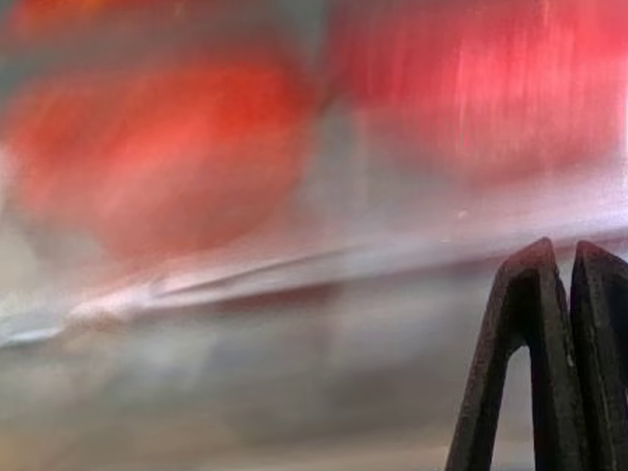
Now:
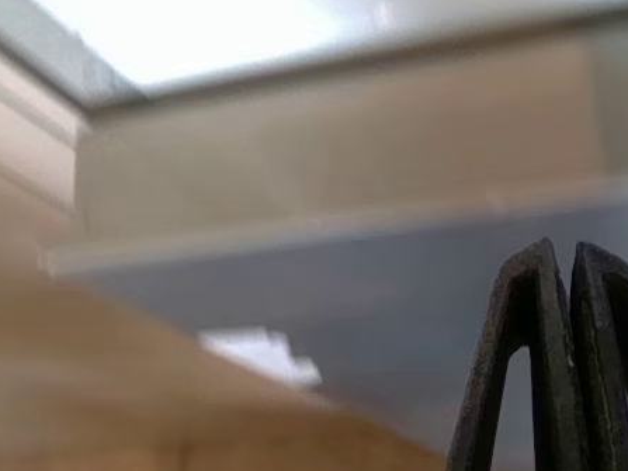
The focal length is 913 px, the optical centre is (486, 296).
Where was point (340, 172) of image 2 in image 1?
[231, 417]
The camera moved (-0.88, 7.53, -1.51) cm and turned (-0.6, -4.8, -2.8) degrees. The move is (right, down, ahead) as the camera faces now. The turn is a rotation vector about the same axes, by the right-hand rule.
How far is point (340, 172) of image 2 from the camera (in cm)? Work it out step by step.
Same point in image 1: (231, 417)
Lens distortion: small
Without the rotation = (231, 417) rotated by (0.6, 4.8, 2.8) degrees = (307, 395)
Disparity in y = 395 − 172 = 223 px
Pixels from centre = 395 − 296 = 99 px
Depth = (focal length × move down − pixels from centre × move ahead) / disparity = (913 × 7.53 − 99 × (-1.51)) / 223 = (6874.89 − (-149.49)) / 223 = 7024.38 / 223 = 31.5 cm
